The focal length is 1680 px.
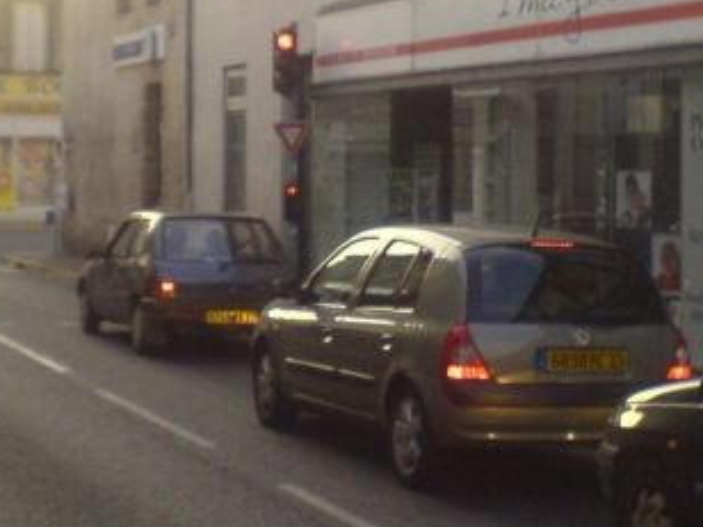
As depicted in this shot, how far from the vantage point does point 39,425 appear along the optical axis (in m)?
12.0

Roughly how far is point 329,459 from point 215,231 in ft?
22.3

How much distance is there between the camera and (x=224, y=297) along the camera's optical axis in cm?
1680

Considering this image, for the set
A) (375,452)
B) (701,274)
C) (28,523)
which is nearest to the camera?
(28,523)

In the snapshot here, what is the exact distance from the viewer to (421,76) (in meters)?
19.6

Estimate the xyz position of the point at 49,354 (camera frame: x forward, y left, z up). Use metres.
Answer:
(16.74, 3.03, -0.92)

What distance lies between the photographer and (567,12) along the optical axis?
16385 mm

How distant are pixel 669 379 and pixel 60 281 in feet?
63.6

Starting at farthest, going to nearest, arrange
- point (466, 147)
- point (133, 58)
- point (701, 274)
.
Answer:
1. point (133, 58)
2. point (466, 147)
3. point (701, 274)

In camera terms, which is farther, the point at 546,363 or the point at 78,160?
the point at 78,160

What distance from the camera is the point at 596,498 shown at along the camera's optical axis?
984cm

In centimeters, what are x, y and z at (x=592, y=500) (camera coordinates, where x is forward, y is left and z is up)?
(976, -137, -135)

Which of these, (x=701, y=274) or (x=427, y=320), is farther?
(x=701, y=274)

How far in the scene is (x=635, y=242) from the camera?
15.7 m

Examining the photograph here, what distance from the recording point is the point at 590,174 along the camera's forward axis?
16.5 m

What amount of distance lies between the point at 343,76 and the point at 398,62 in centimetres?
178

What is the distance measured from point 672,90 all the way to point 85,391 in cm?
583

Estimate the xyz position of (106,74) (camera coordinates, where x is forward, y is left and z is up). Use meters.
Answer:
(33.11, 4.90, 3.78)

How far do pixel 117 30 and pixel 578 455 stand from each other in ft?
73.5

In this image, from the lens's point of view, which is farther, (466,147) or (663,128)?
(466,147)

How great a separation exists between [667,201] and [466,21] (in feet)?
13.5

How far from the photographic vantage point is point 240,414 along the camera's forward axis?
12854 mm

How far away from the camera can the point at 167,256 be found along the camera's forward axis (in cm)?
1698
